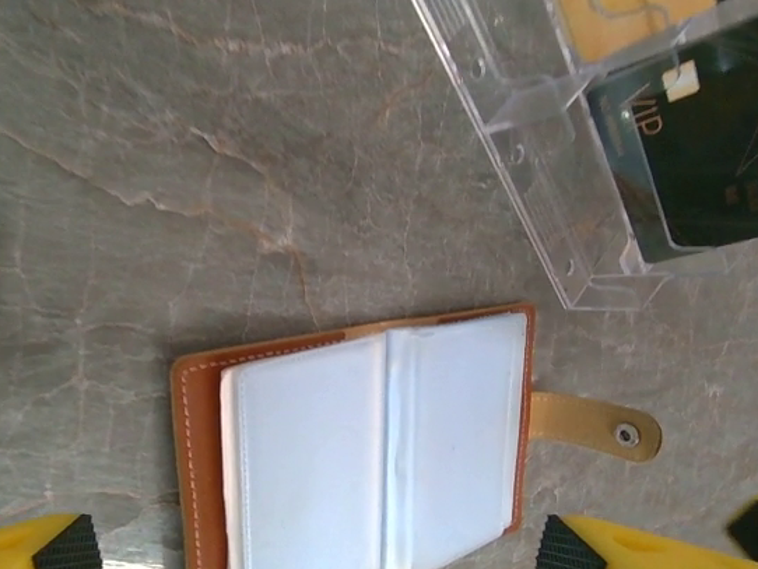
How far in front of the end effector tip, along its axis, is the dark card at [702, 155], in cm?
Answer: Approximately 13.4 cm.
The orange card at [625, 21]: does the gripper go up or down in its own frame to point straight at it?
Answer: Up.
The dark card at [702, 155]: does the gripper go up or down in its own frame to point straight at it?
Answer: Up.
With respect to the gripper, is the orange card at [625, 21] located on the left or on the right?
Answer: Right.
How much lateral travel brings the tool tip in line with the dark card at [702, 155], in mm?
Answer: Right 135 mm.
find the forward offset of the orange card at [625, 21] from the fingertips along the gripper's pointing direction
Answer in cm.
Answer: Approximately 12.3 cm.
